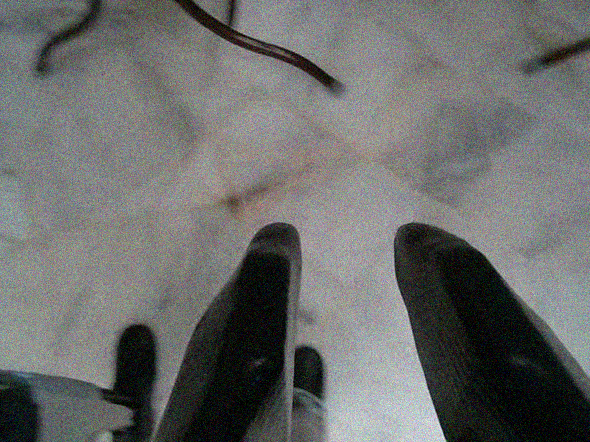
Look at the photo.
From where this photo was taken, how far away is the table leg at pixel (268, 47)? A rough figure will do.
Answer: 27 inches
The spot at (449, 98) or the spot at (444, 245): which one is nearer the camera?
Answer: the spot at (444, 245)
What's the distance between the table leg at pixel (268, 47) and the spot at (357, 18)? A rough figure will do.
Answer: 12 inches
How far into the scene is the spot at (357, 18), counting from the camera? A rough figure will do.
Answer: 34 inches
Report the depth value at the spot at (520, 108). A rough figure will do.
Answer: 32 inches
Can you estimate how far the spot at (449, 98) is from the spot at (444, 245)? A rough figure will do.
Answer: 33 inches
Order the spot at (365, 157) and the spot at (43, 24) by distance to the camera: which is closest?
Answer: the spot at (365, 157)
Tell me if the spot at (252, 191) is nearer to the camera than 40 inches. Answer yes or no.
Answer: yes
